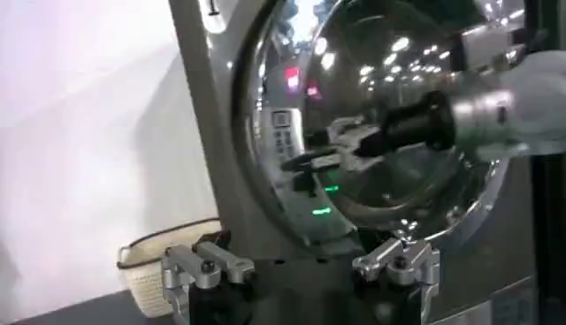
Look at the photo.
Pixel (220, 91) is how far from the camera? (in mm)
It's about 481 millimetres away.
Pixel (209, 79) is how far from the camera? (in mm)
It's about 484 millimetres away.
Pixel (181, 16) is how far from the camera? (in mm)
It's about 483 millimetres away.
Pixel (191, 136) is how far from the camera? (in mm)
It's about 1327 millimetres away.
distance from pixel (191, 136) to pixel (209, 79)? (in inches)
They're about 35.2 inches apart.
